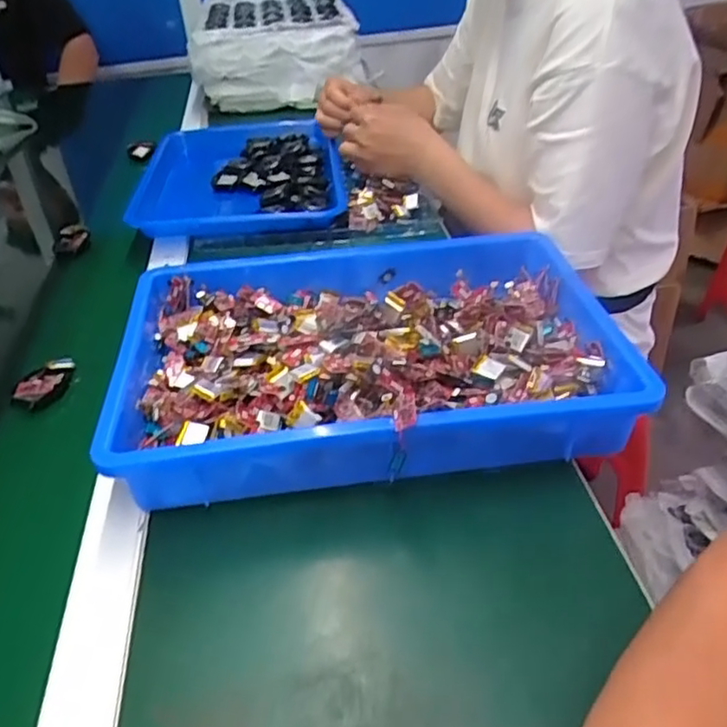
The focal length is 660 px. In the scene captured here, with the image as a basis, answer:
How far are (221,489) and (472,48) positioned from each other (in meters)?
0.686

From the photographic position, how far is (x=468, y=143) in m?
0.893

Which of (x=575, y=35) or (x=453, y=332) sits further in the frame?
(x=575, y=35)

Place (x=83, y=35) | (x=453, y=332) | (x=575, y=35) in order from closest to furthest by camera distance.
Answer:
(x=453, y=332) < (x=575, y=35) < (x=83, y=35)

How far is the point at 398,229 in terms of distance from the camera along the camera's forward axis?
0.757 m

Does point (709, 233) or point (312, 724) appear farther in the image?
point (709, 233)

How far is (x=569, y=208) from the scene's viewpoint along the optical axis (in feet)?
2.171

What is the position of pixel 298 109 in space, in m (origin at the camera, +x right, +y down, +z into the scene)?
(-0.111, -0.431, 1.122)

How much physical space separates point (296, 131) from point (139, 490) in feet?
2.188

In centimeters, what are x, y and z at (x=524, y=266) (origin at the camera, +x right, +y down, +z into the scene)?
(14.7, -8.9, 60.5)

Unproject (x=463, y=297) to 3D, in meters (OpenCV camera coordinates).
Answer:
(0.089, -0.059, 0.592)

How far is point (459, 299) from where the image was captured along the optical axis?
591 millimetres

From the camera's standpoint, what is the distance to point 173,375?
0.523 metres

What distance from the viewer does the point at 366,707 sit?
0.341m

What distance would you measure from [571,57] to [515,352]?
1.028 ft

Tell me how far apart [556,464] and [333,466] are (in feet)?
0.514

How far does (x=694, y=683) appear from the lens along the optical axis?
29.3 centimetres

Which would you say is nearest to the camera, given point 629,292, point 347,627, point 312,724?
point 312,724

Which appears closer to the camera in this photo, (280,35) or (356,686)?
(356,686)

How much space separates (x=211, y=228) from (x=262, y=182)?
0.126 m

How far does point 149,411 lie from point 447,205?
1.589ft

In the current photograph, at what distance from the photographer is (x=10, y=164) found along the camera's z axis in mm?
1413

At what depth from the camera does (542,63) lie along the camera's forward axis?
64.8cm
